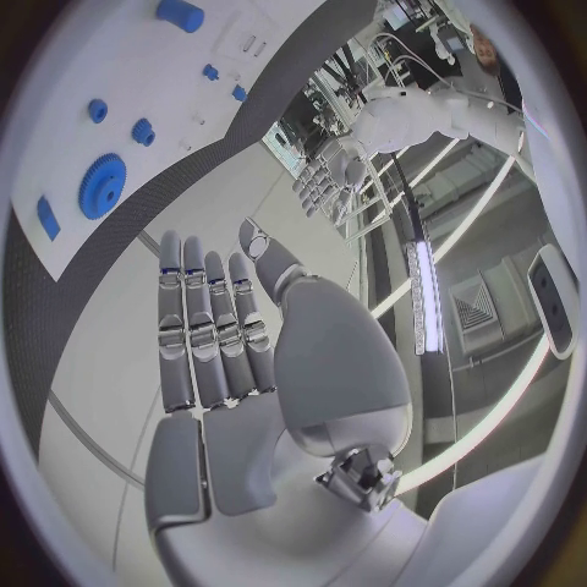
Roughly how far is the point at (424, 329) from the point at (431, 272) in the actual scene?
0.186 m.
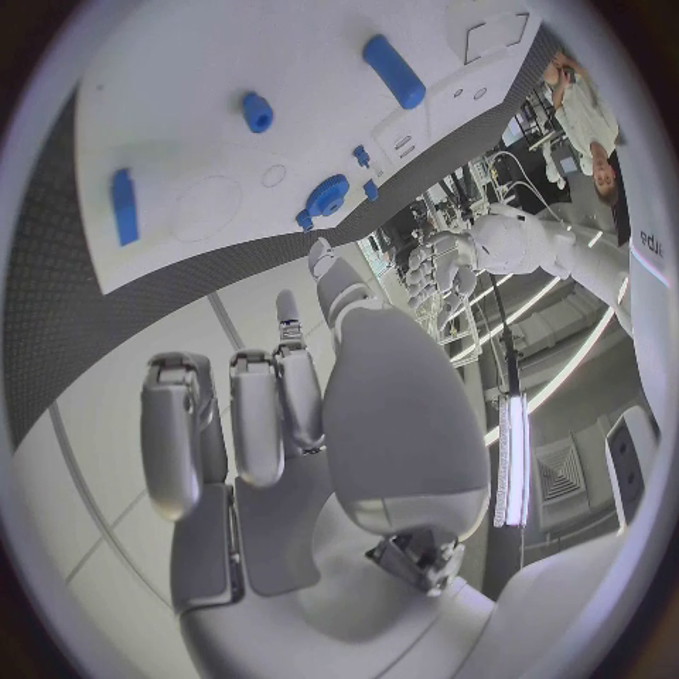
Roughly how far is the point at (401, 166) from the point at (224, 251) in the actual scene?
0.307 m.
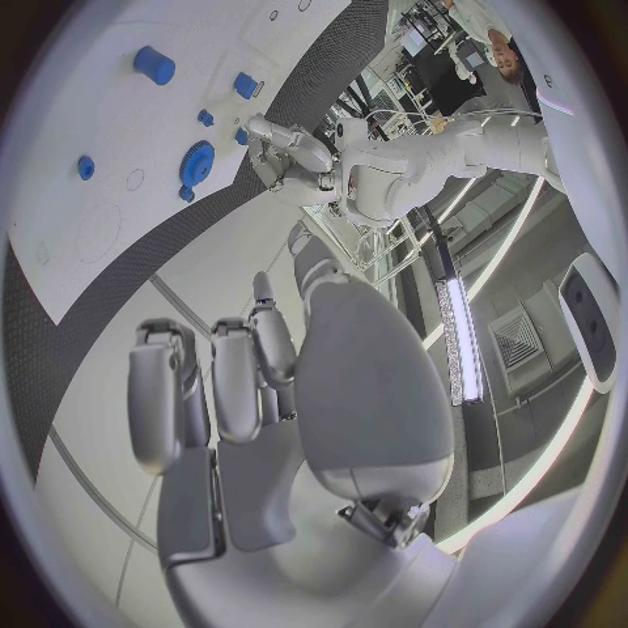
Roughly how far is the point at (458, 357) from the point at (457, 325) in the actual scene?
0.094 m.
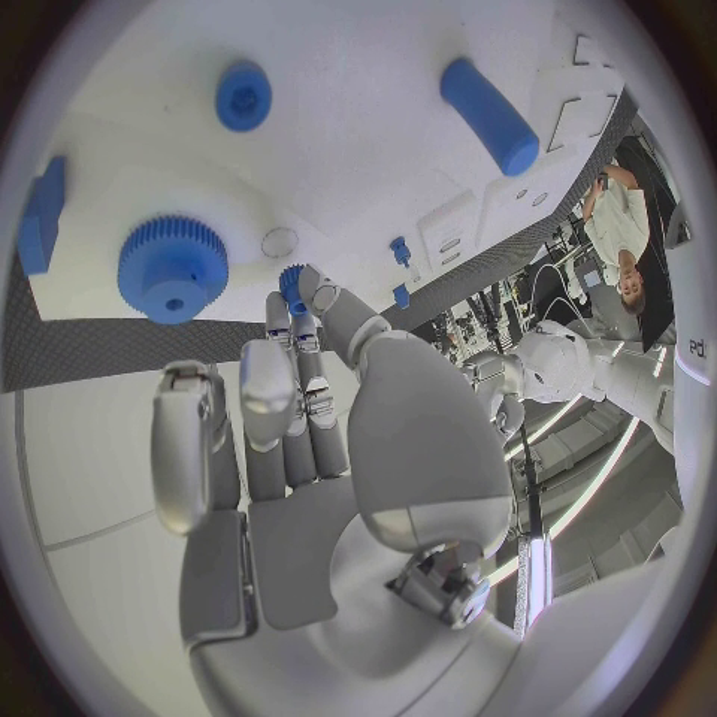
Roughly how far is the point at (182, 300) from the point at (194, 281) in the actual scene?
0.013 m.
